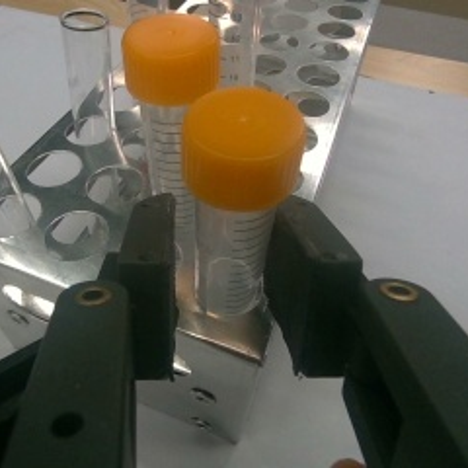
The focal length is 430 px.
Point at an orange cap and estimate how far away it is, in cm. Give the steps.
Position in the image: (168, 41)
Edge pixels: (123, 59), (219, 59)
Size in pixels = 219 − 123 = 96 px
Real size ≈ 2.0 cm
Distance = focal length × real size ÷ size in pixels = 430 × 2.0 ÷ 96 = 9.0 cm
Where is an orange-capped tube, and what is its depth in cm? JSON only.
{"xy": [244, 129], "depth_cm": 6.2}
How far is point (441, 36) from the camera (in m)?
1.621
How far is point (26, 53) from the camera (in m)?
0.350
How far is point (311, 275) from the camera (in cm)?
7.4
